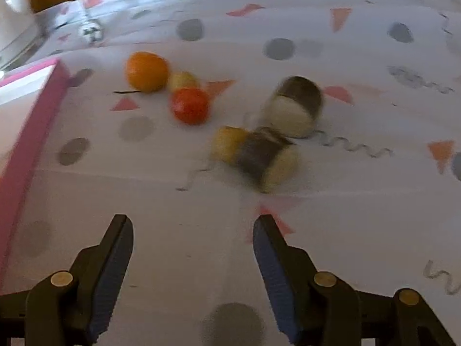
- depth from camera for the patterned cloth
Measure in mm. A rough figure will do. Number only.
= 144
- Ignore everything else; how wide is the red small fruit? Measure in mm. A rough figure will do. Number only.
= 29
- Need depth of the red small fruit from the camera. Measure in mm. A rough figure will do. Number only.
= 219
